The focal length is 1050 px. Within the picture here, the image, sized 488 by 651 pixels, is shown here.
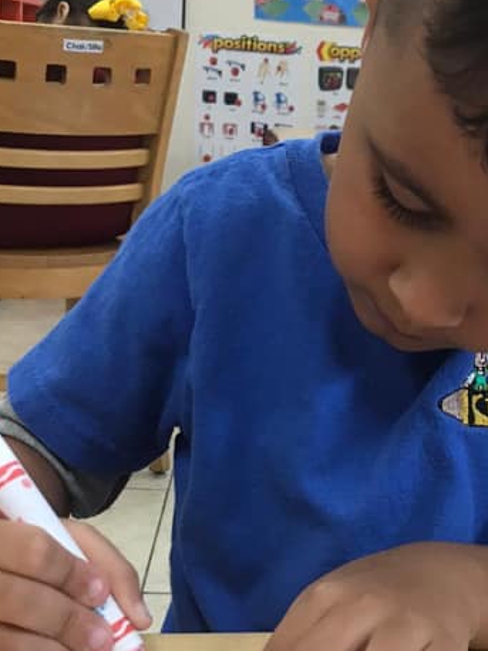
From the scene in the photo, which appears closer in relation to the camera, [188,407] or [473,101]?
[473,101]

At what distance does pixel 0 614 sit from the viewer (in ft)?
1.59

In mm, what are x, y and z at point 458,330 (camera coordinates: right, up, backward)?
(108, -3, -522)

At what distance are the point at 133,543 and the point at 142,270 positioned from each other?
1283mm

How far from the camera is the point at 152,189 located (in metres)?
2.17

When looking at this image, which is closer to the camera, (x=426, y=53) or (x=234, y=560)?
(x=426, y=53)

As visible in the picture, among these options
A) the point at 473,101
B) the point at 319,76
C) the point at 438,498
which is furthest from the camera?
the point at 319,76

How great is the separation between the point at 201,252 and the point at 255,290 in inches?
1.7

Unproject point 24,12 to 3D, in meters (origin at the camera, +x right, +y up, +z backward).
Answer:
(-0.74, 1.07, -3.68)

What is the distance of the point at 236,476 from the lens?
71cm

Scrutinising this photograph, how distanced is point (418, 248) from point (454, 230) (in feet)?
0.08

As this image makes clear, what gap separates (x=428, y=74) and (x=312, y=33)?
3.61 metres

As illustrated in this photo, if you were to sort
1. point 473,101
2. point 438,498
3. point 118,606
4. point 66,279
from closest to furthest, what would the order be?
1. point 473,101
2. point 118,606
3. point 438,498
4. point 66,279

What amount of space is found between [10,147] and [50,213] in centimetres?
15

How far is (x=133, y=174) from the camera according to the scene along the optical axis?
220 cm

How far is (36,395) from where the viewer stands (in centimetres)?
72

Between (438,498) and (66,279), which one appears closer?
(438,498)

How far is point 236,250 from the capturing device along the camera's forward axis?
0.69 meters

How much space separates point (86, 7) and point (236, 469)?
8.61 ft

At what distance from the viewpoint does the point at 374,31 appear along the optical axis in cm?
52

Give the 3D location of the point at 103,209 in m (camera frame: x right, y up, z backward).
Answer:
(-0.28, 0.23, -2.15)

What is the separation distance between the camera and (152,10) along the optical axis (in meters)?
3.93

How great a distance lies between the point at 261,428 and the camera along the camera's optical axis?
692 millimetres
